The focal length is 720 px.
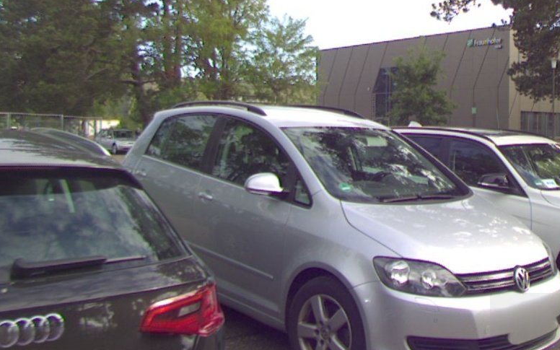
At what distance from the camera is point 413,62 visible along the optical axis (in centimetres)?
4795

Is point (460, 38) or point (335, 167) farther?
point (460, 38)

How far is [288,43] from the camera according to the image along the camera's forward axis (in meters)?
44.7

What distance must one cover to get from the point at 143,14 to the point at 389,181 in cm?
4427

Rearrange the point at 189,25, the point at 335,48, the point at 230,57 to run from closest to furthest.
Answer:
the point at 189,25 < the point at 230,57 < the point at 335,48

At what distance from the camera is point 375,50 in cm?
7036

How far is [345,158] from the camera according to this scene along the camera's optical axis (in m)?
6.28

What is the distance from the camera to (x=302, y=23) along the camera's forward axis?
42.9 metres

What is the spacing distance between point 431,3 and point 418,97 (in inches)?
1062

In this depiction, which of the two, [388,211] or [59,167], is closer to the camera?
[59,167]

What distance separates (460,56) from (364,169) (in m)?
57.2

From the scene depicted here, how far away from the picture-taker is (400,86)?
4870 centimetres

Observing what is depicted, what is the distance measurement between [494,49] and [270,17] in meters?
22.8

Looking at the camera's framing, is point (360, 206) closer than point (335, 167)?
Yes

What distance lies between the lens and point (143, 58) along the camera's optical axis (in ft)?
155

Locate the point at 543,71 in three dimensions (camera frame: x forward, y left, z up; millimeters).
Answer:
(43546, -16718, 6307)

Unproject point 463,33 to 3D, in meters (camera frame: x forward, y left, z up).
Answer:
(60.28, -16.00, 11.80)

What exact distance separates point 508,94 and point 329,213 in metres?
55.6

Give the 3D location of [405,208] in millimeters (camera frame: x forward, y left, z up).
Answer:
(4374, -774, -202)

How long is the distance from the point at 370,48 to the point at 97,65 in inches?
1162

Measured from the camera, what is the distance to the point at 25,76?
146 ft

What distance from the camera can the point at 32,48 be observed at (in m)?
43.9

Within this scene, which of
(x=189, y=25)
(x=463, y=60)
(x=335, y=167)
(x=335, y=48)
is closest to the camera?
(x=335, y=167)
